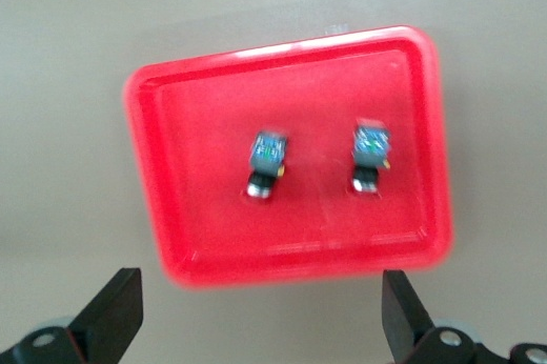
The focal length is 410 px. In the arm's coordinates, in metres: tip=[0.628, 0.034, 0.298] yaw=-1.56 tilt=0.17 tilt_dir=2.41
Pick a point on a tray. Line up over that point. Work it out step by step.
Tray: pixel (318, 226)
Where the gripper would land: (309, 124)
Offset right in the picture ≈ 0.008 m
Offset up in the picture ≈ -0.121 m
Picture right, in the arm's axes = (cos(yaw), sin(yaw)) = (cos(-1.56), sin(-1.56)) = (0.011, -1.000)
Picture up, in the arm's axes = (-sin(yaw), cos(yaw)) = (1.000, 0.011)
Move = offset right × picture right + offset up × picture up = 0.008 × (0.011, -1.000) + (-0.121) × (1.000, 0.011) = (-0.121, -0.009) m
Target = tip + move = (0.628, 0.034) + (-0.121, -0.009) = (0.507, 0.025) m
Distance to move = √((-0.121)² + (-0.009)²) = 0.121 m
Lined up to begin with (within 0.02 m)? 0.121 ≥ 0.02, so no
